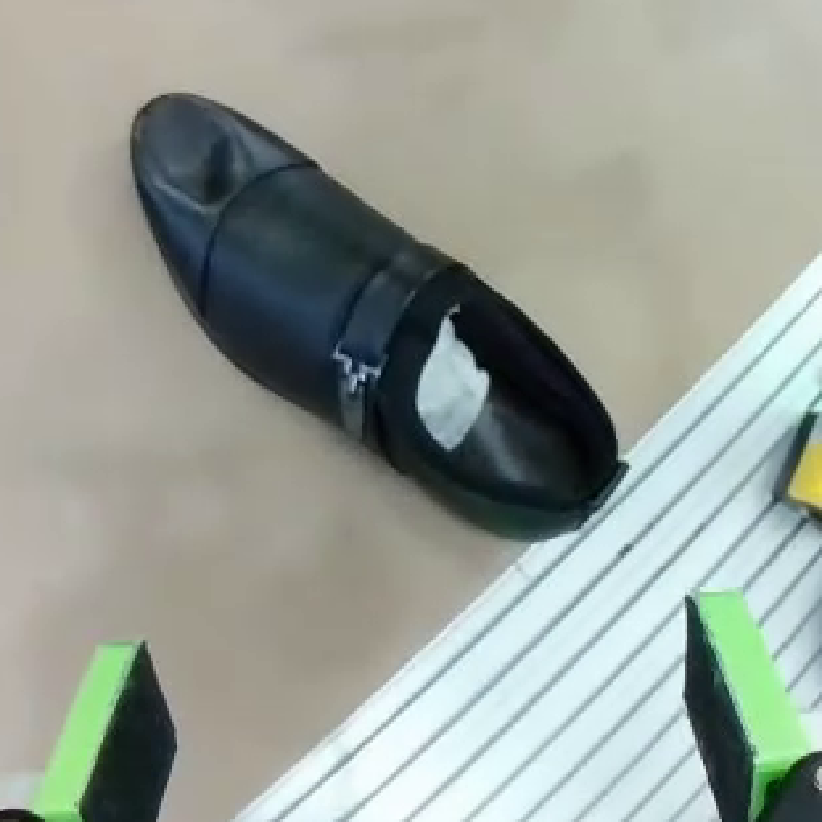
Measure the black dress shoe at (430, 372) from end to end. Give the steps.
Real size ≈ 25.8 cm
Endpoints: (132, 165), (607, 496)
Size in the image = √((607 - 132)² + (496 - 165)²) = 579 px
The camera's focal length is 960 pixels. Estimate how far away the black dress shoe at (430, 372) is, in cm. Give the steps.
Depth = focal length × real size / size in the image = 960 × 25.8 / 579 = 42.8 cm
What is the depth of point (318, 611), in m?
0.45
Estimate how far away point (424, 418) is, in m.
0.40
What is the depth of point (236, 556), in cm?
43.8
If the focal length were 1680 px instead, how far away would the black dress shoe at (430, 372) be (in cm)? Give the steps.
Depth = focal length × real size / size in the image = 1680 × 25.8 / 579 = 74.9 cm
